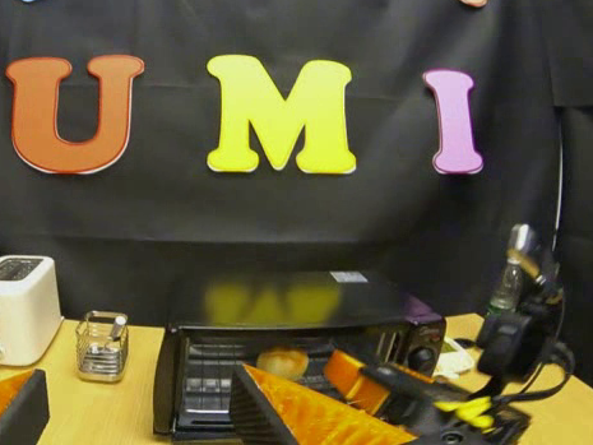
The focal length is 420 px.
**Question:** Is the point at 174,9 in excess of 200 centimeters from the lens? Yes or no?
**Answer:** No

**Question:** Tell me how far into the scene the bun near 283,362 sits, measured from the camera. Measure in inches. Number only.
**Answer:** 20

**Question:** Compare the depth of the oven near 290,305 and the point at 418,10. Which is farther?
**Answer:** point at 418,10

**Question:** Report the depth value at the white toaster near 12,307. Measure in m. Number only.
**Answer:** 0.45

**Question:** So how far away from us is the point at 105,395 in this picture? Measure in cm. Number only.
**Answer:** 47

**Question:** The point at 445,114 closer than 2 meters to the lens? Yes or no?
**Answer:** Yes

